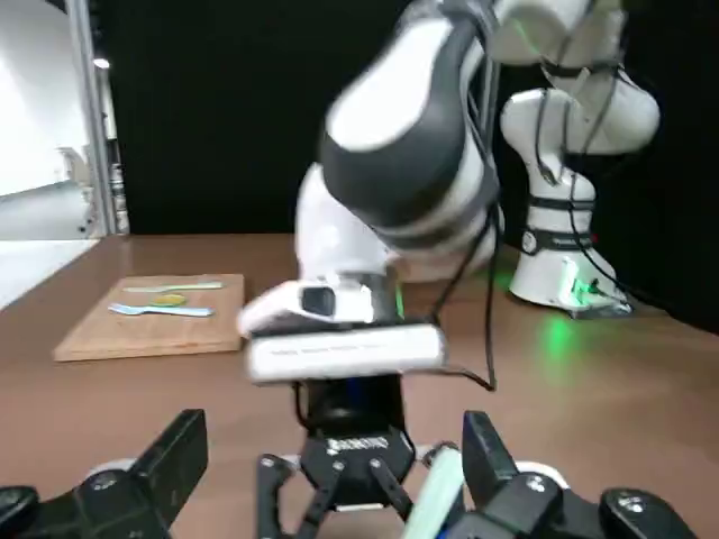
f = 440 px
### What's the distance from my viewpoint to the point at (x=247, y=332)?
31.0 cm

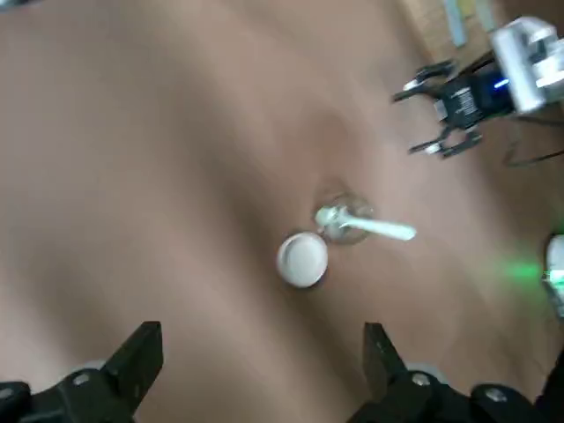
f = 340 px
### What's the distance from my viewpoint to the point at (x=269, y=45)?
58.3 cm

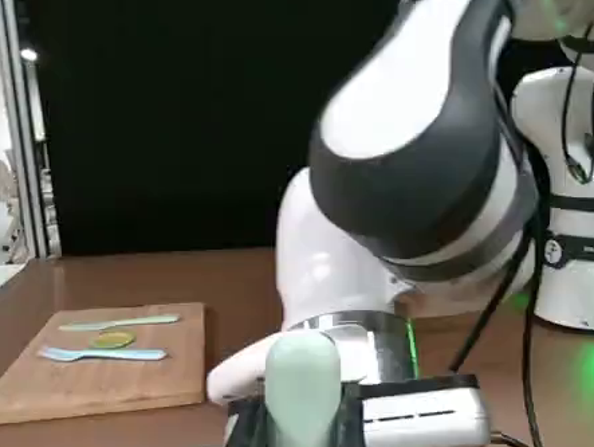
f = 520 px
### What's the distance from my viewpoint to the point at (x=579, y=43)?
63.4 cm

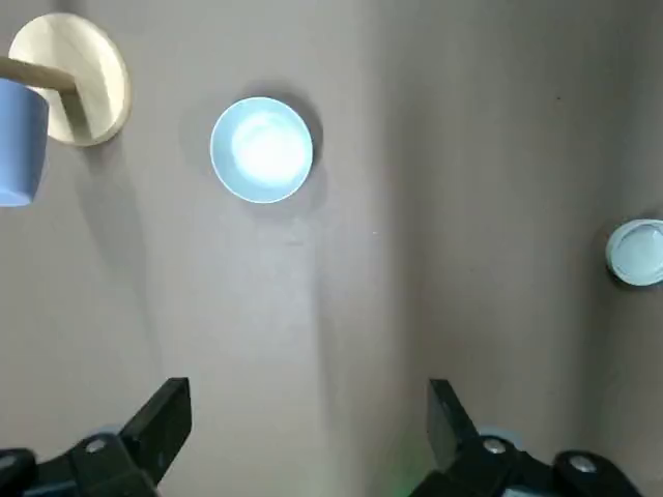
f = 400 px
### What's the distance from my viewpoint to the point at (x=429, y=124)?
48.9 cm

